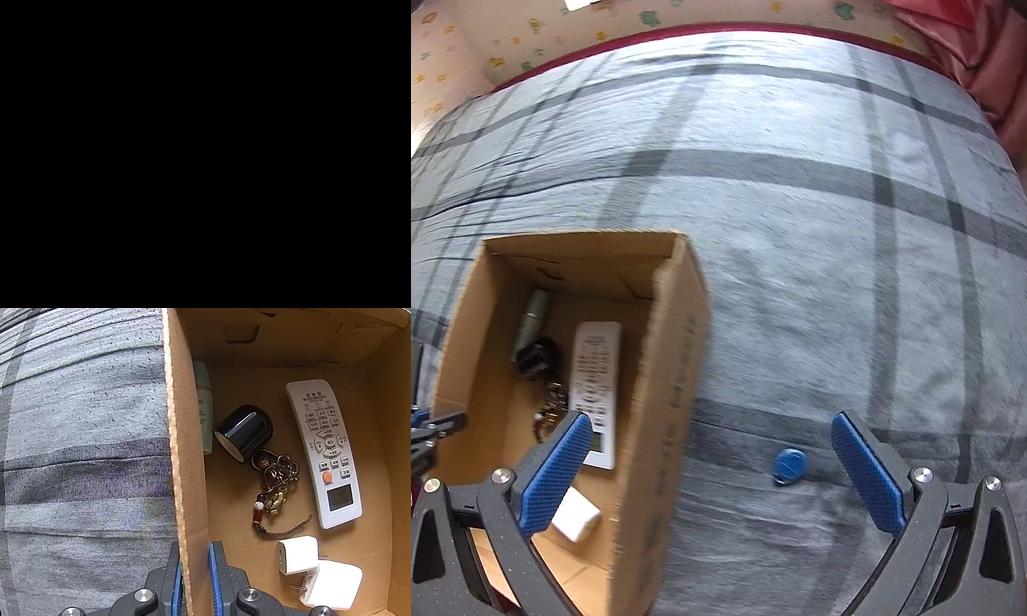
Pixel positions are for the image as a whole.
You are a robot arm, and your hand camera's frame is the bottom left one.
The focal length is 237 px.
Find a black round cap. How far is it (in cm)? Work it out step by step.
Pixel: (245, 432)
Endpoints: (229, 414), (261, 448)
Size in pixels = sqrt((261 - 229)**2 + (448 - 414)**2) = 47 px
Real size ~ 3.7 cm
Depth = focal length * real size / size in pixels = 237 * 3.7 / 47 = 18.7 cm
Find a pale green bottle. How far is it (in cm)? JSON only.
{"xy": [205, 407], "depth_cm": 18.7}
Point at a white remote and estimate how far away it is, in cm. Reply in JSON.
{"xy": [324, 449], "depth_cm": 18.1}
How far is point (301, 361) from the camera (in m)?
0.198
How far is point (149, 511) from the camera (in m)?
0.205
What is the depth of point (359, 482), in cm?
19.6
